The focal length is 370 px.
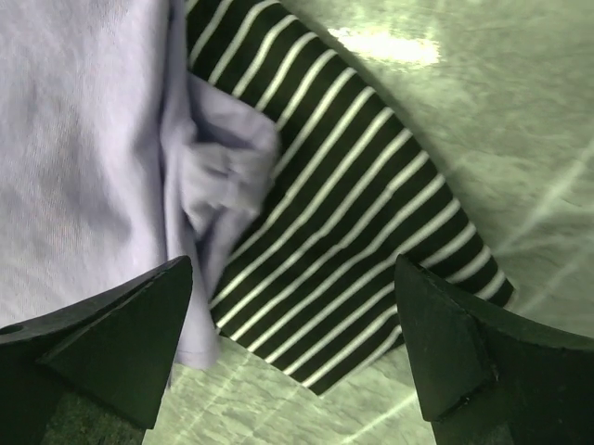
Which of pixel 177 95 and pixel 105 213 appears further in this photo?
pixel 105 213

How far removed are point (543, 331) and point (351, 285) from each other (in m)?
0.091

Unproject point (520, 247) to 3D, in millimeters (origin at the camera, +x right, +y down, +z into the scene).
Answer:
(78, 10, 132)

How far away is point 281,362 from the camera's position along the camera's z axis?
0.186 m

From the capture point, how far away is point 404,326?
13.5cm

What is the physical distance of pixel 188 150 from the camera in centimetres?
14.0

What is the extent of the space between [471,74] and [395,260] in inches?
2.86

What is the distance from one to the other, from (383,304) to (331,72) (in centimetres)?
9.7

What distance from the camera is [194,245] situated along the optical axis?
163mm

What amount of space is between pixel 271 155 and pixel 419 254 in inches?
2.73

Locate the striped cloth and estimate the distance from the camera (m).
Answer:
(362, 204), 0.144 m

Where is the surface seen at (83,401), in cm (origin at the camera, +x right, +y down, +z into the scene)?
(-4.8, 3.9, 7.8)

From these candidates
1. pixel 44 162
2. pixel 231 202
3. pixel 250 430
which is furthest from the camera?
pixel 250 430

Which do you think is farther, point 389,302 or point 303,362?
point 303,362

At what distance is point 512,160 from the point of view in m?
0.124

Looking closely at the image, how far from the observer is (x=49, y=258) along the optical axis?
0.185 m

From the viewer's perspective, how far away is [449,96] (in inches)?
4.99

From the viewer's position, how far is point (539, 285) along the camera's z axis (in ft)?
0.434
